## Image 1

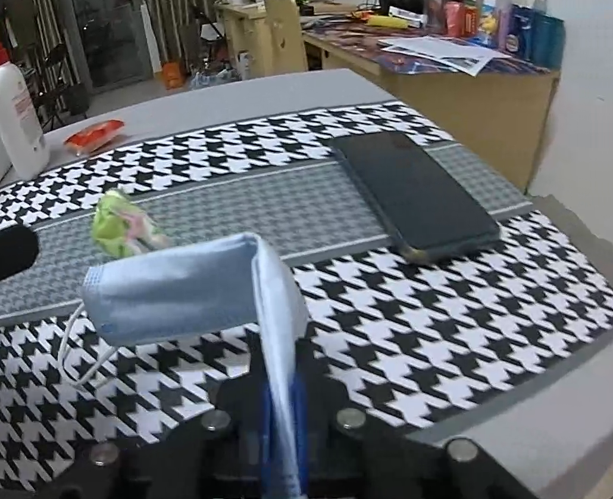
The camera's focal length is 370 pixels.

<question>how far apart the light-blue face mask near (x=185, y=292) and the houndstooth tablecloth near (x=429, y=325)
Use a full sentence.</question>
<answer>The light-blue face mask near (x=185, y=292) and the houndstooth tablecloth near (x=429, y=325) sit about 12.7 centimetres from each other.</answer>
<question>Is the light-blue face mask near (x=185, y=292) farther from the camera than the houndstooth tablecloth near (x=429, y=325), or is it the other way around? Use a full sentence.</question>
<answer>Between the light-blue face mask near (x=185, y=292) and the houndstooth tablecloth near (x=429, y=325), the more distant from the lens is the houndstooth tablecloth.</answer>
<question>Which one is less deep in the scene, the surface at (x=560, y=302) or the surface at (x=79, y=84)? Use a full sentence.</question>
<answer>Comparing the surface at (x=560, y=302) and the surface at (x=79, y=84), the smaller distance from the camera belongs to the surface at (x=560, y=302).</answer>
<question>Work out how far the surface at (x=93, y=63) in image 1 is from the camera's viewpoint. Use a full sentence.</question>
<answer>From the lens, the surface at (x=93, y=63) in image 1 is about 304.1 centimetres away.</answer>
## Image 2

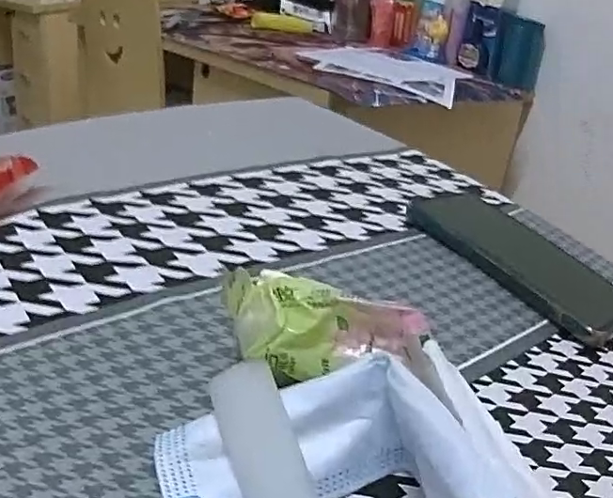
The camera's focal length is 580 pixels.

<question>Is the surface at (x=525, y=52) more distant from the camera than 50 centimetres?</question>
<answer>yes</answer>
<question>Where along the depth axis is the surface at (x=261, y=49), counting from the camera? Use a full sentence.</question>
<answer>Seen from the camera, the surface at (x=261, y=49) lies at a depth of 93.0 centimetres.</answer>
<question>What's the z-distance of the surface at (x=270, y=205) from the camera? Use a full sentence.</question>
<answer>The z-distance from the camera to the surface at (x=270, y=205) is 38.7 centimetres.</answer>
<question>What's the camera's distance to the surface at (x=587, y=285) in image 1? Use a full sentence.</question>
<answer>The depth of the surface at (x=587, y=285) in image 1 is 19.9 centimetres.</answer>
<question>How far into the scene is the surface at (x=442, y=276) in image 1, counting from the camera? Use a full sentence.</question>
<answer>By my estimate, the surface at (x=442, y=276) in image 1 is 21.3 centimetres from the camera.</answer>
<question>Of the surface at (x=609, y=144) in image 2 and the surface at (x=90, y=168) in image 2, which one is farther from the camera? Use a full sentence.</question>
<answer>Comparing the surface at (x=609, y=144) in image 2 and the surface at (x=90, y=168) in image 2, the more distant object is the surface at (x=609, y=144) in image 2.</answer>
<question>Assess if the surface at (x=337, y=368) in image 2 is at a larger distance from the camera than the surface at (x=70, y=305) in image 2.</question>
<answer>no</answer>
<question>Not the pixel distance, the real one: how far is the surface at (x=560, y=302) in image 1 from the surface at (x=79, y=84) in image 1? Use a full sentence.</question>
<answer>The actual distance between the surface at (x=560, y=302) in image 1 and the surface at (x=79, y=84) in image 1 is close to 372.5 centimetres.</answer>
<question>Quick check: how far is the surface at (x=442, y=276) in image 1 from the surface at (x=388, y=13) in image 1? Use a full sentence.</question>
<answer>Between the surface at (x=442, y=276) in image 1 and the surface at (x=388, y=13) in image 1, the distance is 116.6 centimetres.</answer>
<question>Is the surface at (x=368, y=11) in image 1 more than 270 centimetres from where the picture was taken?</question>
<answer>no</answer>
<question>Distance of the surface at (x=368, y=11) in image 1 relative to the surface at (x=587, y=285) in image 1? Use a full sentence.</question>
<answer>As the crow flies, the surface at (x=587, y=285) in image 1 to the surface at (x=368, y=11) in image 1 is 125.2 centimetres.</answer>
